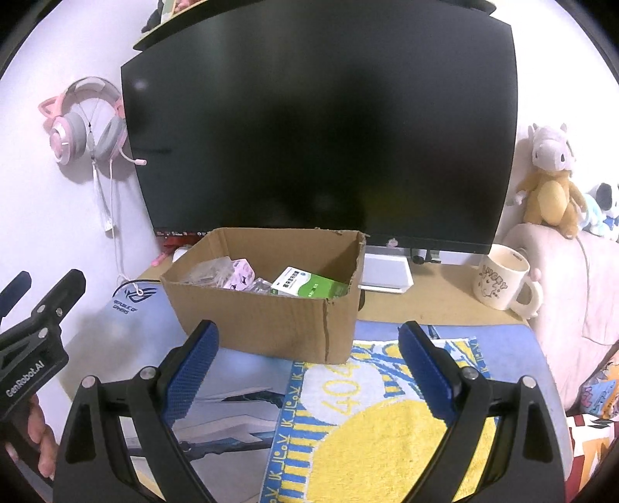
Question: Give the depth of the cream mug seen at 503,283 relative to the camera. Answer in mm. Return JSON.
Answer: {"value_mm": 292}

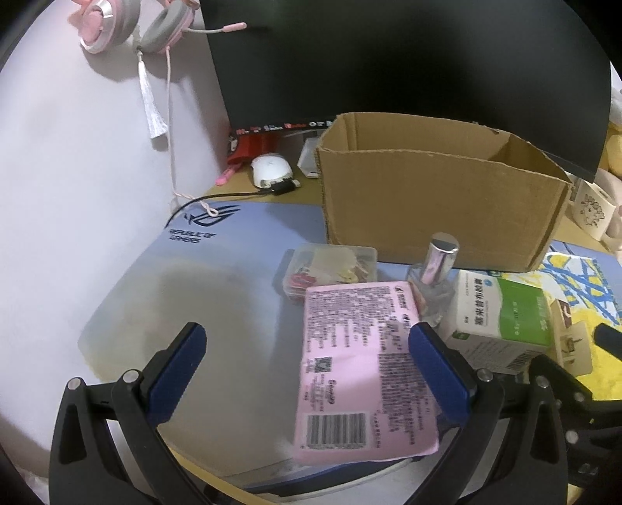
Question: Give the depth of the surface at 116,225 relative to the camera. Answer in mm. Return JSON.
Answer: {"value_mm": 260}

